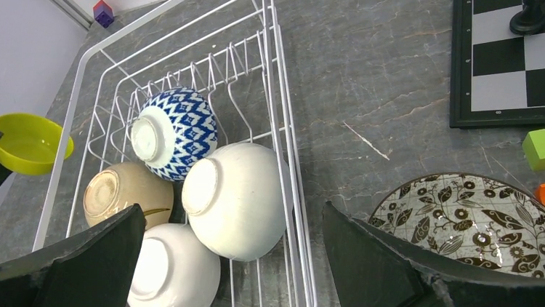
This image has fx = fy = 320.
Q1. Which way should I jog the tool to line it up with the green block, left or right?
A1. right

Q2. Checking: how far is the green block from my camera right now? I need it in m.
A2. 0.238

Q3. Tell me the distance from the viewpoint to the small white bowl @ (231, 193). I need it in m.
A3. 0.266

